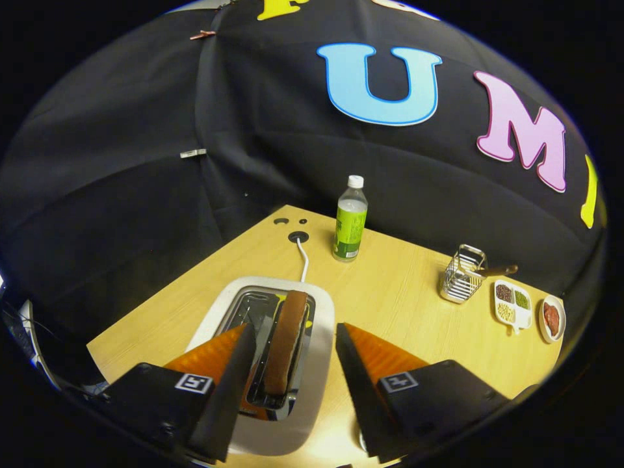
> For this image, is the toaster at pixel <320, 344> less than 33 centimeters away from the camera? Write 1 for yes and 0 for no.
1
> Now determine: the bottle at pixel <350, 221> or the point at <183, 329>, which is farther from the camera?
The bottle at pixel <350, 221>
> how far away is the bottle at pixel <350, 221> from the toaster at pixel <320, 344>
31.3 centimeters
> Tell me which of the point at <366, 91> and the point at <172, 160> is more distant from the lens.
The point at <172, 160>
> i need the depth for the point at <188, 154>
65.5 centimeters
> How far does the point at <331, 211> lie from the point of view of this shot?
67.6 centimeters
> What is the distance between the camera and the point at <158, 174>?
59.2 centimeters
